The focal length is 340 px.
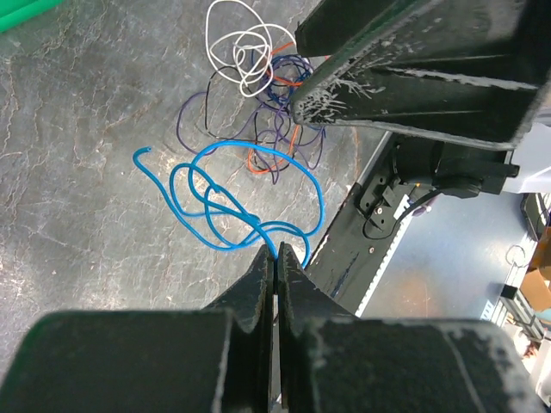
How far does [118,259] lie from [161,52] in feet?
0.589

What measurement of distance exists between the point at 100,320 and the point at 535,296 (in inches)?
115.69

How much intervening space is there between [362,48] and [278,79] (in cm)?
25.7

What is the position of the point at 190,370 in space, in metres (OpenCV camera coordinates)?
(-0.008, 0.015, 0.030)

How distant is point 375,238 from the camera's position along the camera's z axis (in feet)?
1.514

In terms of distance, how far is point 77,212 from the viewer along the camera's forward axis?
0.264 metres

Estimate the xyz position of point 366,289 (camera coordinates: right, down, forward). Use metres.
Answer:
(0.118, 0.114, 0.465)

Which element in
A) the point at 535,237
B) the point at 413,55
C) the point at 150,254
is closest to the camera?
the point at 413,55

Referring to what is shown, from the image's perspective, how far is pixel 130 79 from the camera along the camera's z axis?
27.4cm

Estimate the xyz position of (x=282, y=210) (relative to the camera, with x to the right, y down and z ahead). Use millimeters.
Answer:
(2, 3, 375)

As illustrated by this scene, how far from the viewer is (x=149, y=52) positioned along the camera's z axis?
0.279 metres

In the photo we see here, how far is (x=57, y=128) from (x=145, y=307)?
165 millimetres

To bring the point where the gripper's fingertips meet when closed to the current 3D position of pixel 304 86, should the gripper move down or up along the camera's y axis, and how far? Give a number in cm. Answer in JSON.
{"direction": "up", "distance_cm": 6.5}

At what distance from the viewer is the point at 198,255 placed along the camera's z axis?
1.069 ft

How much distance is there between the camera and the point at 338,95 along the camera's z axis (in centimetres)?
12.4

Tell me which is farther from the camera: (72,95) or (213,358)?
(72,95)

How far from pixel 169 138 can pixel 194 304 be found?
160 mm

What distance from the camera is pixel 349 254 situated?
441 mm

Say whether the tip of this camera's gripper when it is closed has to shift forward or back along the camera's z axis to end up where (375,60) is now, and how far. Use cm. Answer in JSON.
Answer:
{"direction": "back", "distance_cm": 3.7}

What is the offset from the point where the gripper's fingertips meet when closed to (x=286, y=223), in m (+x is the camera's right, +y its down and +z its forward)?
(0.008, -0.002, 0.226)

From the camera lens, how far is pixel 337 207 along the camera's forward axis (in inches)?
16.59

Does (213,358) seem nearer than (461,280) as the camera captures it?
Yes

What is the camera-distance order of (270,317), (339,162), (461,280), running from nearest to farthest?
(270,317)
(339,162)
(461,280)

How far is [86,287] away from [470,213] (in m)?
0.600

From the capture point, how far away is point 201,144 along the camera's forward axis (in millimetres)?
314

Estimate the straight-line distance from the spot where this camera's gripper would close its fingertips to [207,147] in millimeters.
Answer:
183

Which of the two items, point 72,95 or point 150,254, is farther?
point 150,254
